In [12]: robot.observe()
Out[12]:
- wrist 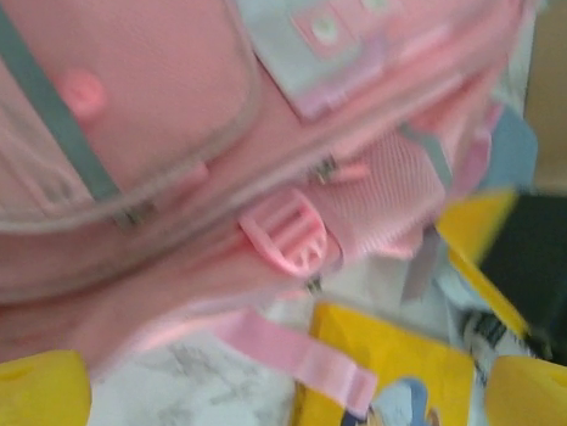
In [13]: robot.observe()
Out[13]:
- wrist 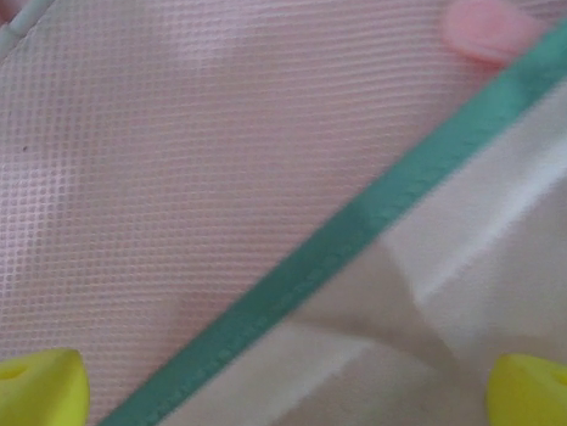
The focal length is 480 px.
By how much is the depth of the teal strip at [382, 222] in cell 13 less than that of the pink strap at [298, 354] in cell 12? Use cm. 17.2cm.
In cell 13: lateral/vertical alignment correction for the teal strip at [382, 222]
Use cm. Right: 2.0cm, then up: 2.3cm.
